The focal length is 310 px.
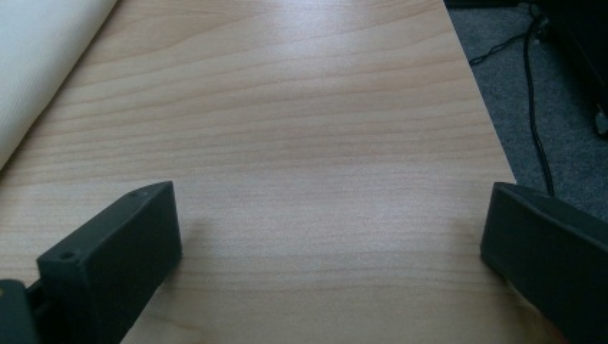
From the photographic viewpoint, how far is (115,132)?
0.12 meters

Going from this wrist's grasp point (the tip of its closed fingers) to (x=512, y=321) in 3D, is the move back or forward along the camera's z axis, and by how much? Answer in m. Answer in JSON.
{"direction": "back", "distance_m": 0.023}

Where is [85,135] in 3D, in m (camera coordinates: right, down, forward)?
(-0.083, -0.014, 0.118)

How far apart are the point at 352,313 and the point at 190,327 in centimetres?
4.7

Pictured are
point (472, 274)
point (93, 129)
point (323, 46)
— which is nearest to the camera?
point (472, 274)

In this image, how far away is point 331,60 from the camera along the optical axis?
0.14 metres

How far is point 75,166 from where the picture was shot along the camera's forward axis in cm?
11.2

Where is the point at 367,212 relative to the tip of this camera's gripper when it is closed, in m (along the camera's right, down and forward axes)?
(0.013, 0.007, -0.008)

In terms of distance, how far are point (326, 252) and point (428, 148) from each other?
5.5 centimetres

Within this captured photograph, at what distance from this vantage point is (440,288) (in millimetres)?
94

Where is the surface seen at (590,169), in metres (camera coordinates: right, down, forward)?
(0.798, -0.005, 0.862)

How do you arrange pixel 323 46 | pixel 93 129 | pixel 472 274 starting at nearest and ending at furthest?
pixel 472 274
pixel 93 129
pixel 323 46

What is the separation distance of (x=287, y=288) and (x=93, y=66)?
124 millimetres

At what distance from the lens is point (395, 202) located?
106 millimetres

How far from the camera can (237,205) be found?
0.347ft

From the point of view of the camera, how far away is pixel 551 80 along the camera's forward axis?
101.1 cm

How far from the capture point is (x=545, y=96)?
984 mm

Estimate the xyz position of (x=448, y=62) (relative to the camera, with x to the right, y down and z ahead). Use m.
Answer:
(0.063, -0.048, 0.135)

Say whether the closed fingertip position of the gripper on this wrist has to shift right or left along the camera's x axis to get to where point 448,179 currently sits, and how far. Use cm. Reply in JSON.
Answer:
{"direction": "right", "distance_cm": 4.2}

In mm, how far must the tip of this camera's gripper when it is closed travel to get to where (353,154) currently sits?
16

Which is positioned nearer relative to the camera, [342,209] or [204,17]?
[342,209]

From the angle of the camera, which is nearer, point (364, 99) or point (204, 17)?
point (364, 99)

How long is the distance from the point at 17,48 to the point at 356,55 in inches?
5.42

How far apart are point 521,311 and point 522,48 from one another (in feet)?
4.29

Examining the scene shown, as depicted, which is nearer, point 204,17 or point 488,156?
point 488,156

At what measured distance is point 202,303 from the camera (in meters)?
0.09

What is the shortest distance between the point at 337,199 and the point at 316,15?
9.5 centimetres
